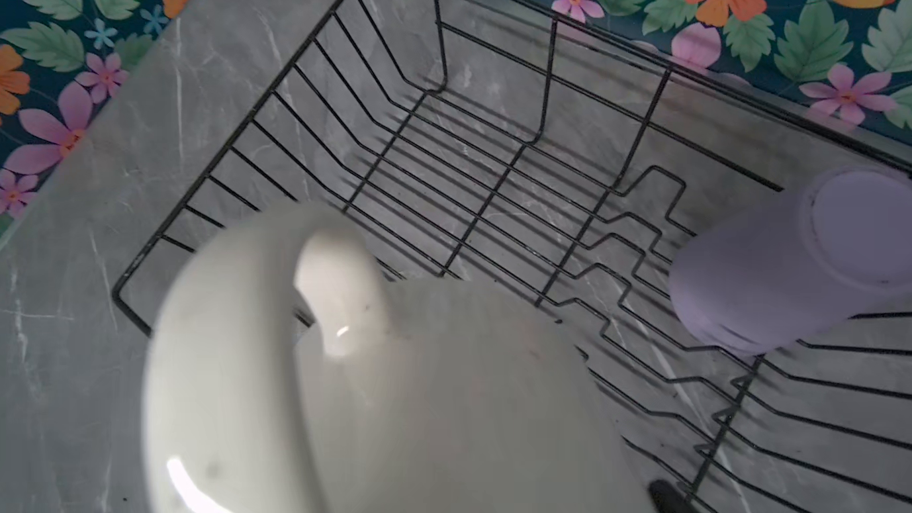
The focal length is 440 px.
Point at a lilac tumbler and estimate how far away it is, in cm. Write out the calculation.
Position in the image: (804, 267)
Opposite edges: (776, 193), (836, 324)
Size in pixels = √((836 - 776)² + (324 - 193)²) = 144 px
Physical size ≈ 6.9 cm
Depth = focal length × physical size / size in pixels = 440 × 6.9 / 144 = 21.1 cm
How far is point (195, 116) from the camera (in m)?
0.498
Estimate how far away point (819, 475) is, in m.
0.306
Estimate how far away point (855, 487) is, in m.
0.301
